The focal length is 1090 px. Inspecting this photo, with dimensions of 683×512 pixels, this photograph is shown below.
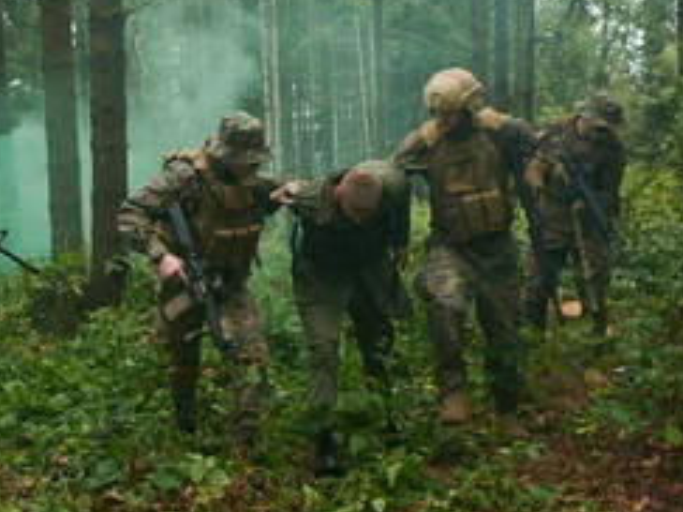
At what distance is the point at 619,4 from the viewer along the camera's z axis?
1324 inches

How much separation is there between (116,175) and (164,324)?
349 centimetres

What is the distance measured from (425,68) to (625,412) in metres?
31.5

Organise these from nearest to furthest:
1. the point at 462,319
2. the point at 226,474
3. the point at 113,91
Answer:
the point at 226,474 < the point at 462,319 < the point at 113,91

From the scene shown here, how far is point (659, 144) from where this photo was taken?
48.0 feet

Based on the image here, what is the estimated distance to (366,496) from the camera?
548 centimetres

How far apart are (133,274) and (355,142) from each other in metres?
35.1

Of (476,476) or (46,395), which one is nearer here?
(476,476)

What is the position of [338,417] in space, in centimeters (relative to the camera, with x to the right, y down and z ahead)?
(-2, 93, 634)

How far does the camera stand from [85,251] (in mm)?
11329

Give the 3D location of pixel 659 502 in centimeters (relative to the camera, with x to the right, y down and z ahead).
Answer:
(153, 121, 569)

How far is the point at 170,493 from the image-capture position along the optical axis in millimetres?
5574

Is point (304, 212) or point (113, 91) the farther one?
point (113, 91)

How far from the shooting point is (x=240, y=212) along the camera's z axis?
656 centimetres

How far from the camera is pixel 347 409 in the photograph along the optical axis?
6.22m

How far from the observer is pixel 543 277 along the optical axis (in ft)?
28.1

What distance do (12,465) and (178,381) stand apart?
1109 mm

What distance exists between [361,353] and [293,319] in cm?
167

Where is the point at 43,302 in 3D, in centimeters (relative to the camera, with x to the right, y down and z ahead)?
(-269, 42, 961)

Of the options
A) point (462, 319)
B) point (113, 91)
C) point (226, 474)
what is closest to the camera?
point (226, 474)

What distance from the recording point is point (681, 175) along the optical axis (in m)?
10.5

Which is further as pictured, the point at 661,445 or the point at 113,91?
the point at 113,91

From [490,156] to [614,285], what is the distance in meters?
4.49
